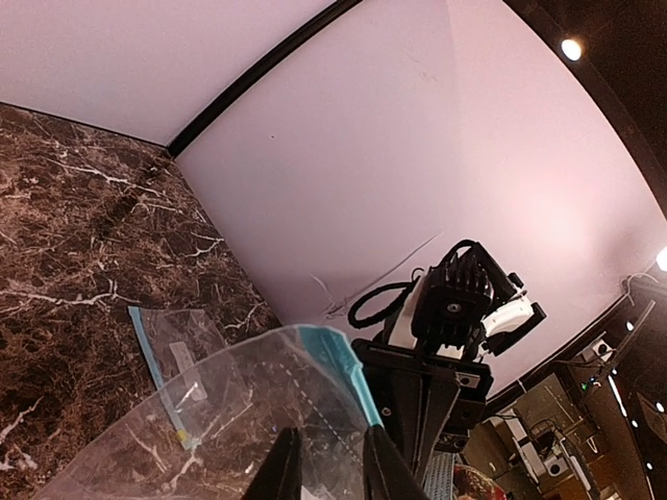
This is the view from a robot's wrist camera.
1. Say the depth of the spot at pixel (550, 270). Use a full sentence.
Relative to the camera, the spot at pixel (550, 270) sits at a depth of 27.8 inches.
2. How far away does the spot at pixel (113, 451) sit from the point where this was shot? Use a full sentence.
From the viewpoint of this photo, the spot at pixel (113, 451) is 10.9 inches away.
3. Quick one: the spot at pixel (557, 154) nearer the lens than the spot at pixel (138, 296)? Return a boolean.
False
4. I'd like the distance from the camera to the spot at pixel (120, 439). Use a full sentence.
The camera sees the spot at pixel (120, 439) at a depth of 11.6 inches.
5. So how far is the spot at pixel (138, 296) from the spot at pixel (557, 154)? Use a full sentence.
The direct distance between the spot at pixel (138, 296) and the spot at pixel (557, 154) works out to 34.8 inches.
